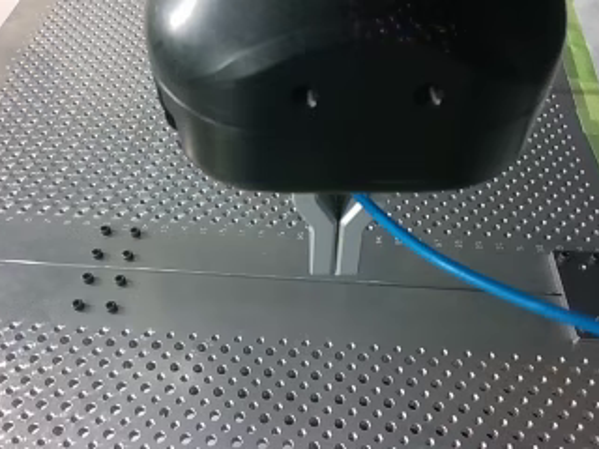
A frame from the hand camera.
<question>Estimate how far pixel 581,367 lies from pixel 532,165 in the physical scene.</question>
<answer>A string stretched from pixel 532,165 to pixel 581,367 would measure 10.0 inches.</answer>
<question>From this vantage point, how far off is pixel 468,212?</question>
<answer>Along the camera's viewing axis, pixel 468,212 is 23.8 inches out.</answer>
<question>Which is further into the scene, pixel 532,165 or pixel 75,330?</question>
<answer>Out of pixel 532,165 and pixel 75,330, the one further from the camera is pixel 532,165.</answer>
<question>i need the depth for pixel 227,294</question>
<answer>From the viewpoint of this photo, pixel 227,294 is 20.8 inches away.</answer>
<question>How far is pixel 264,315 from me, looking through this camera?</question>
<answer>The range from the camera to pixel 264,315 is 20.2 inches.</answer>
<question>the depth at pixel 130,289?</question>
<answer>Pixel 130,289 has a depth from the camera of 20.8 inches.</answer>
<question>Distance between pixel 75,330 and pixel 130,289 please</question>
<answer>The 3D distance between pixel 75,330 and pixel 130,289 comes to 2.4 inches.</answer>
